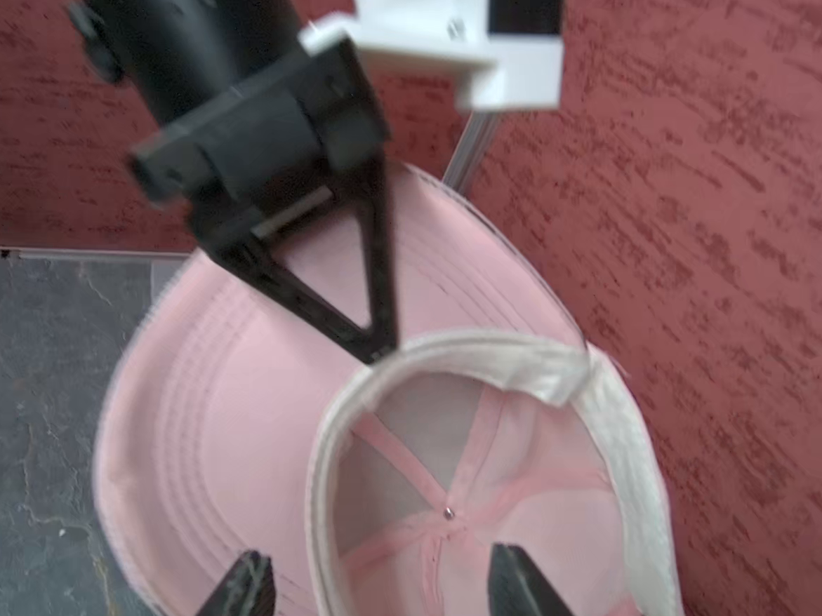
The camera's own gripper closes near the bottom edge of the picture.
(1) How far should I advance the hand so its fingertips are level with the pink cap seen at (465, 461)? No need to be exact.
Solution: 0.12 meters.
(2) Where does the pink cap sit laterally compared with the fingertips? No need to be exact.
Solution: 0.04 meters right.
